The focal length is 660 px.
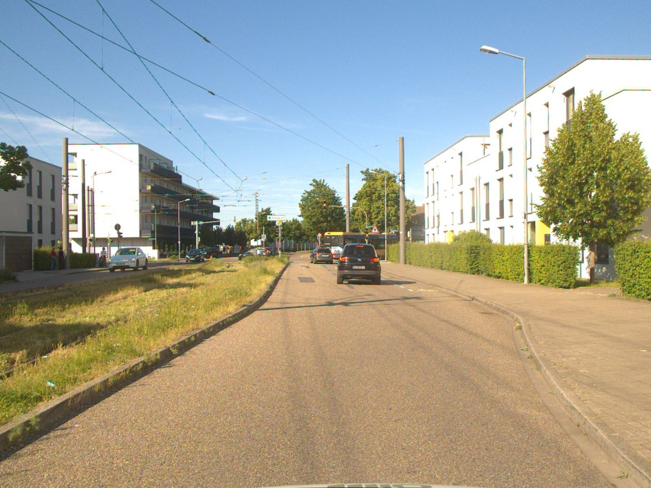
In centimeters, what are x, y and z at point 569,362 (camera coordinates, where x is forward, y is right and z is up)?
(812, 304, -142)

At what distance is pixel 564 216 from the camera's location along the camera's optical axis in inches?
921

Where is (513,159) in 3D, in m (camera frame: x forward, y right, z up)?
(37.60, 10.86, 4.67)

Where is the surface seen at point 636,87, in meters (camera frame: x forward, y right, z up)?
(27.90, 13.41, 6.44)

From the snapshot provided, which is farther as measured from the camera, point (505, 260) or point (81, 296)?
point (505, 260)

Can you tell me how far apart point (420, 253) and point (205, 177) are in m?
18.5

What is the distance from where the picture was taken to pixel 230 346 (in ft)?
32.7

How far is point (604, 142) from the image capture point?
2185 centimetres

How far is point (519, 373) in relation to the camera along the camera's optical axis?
26.5ft

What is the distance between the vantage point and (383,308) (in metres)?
16.4

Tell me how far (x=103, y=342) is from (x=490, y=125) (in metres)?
36.5

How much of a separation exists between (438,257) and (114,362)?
1369 inches

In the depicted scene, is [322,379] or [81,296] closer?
[322,379]

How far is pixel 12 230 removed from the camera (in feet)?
172

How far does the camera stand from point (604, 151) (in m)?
21.6

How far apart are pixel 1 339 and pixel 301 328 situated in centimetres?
497

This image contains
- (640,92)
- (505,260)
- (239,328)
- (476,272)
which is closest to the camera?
(239,328)

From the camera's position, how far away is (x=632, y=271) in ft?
56.9

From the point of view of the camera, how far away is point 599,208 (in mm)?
21932

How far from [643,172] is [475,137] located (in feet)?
86.9

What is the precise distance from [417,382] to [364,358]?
5.54ft

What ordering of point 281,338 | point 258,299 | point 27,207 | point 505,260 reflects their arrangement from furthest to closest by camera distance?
point 27,207
point 505,260
point 258,299
point 281,338

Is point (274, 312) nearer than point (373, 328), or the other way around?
point (373, 328)
